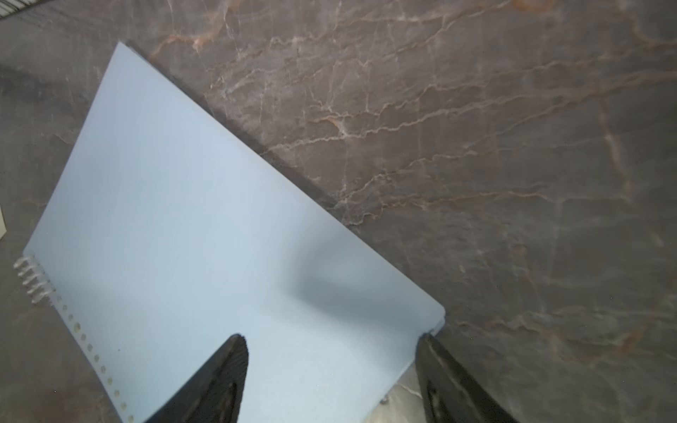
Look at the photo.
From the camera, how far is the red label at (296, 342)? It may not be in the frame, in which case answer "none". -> none
